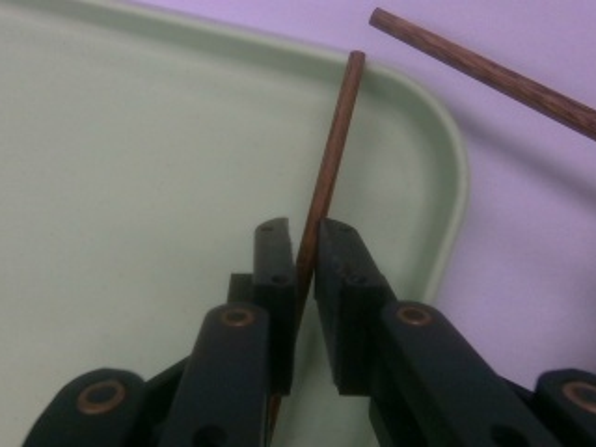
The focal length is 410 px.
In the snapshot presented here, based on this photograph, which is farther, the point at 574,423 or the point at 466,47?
the point at 466,47

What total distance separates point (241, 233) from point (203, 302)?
2.5cm

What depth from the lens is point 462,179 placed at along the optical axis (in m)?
0.108

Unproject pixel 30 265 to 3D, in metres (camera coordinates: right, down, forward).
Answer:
(-0.098, 0.015, 0.140)

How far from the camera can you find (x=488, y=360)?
0.373 feet

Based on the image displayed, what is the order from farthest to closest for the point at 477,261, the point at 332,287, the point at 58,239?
the point at 58,239, the point at 477,261, the point at 332,287

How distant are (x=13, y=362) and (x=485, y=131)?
174 millimetres

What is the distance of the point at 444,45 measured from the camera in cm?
11.9

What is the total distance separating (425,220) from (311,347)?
0.157 feet

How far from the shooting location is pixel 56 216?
140 mm

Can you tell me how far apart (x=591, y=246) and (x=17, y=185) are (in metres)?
0.187

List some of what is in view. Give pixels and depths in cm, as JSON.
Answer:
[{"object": "brown wooden chopstick", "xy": [332, 149], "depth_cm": 12.1}]

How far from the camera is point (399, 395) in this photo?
0.062 meters

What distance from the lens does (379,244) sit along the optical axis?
0.119 meters

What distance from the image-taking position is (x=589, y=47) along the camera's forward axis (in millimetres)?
119

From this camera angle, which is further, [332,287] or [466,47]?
[466,47]

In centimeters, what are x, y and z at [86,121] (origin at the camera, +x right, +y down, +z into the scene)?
(-7.7, -3.7, 14.2)

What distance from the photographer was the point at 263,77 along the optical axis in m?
0.130
